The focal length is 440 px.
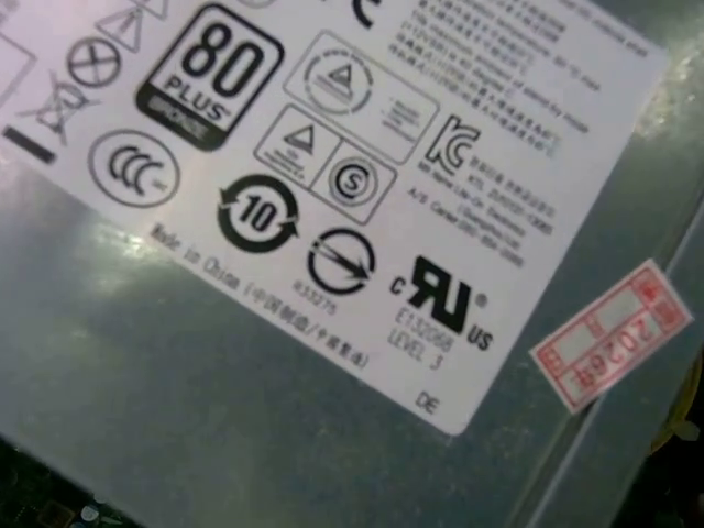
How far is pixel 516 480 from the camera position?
3.8cm

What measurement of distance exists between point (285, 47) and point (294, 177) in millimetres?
12

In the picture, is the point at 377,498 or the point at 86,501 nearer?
the point at 377,498

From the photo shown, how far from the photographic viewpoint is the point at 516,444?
3.8 cm

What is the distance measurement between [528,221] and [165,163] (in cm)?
3.3

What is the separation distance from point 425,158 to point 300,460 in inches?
1.12

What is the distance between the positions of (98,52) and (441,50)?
0.031m

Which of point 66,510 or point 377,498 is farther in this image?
point 66,510

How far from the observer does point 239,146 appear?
38 mm

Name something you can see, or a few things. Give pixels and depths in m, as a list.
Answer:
- grey power-supply box (166, 375): 0.036 m
- white label (363, 187): 0.039 m

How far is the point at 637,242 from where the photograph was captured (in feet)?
0.134

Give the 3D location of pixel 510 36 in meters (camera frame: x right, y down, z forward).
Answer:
(0.015, -0.022, 0.041)

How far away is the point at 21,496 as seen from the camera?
16.2 cm

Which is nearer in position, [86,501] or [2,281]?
[2,281]

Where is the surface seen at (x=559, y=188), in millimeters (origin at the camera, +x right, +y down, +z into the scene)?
(19, -8, 40)

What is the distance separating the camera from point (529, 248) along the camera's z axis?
40mm

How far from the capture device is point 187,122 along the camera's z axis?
0.038 metres

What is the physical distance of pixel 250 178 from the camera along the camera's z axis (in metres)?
0.038
